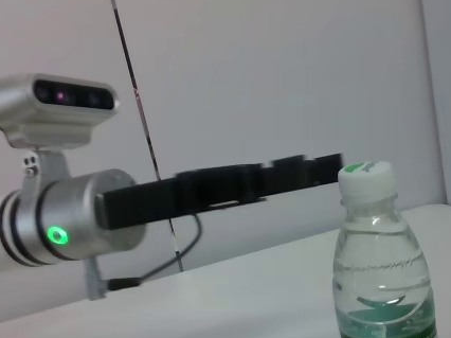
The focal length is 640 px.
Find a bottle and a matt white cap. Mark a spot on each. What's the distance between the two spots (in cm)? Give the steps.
Bottle: at (382, 278), depth ≈ 36.5 cm
Matt white cap: at (365, 182), depth ≈ 35.1 cm
Gap across the image ≈ 5.5 cm
Depth gap = 36.5 − 35.1 = 1.4 cm
Total distance = √(gap across the image² + depth gap²) = √(5.5² + 1.4²) = 5.7 cm
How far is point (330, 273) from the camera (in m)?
0.703
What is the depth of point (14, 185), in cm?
72.8
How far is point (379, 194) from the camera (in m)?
0.355
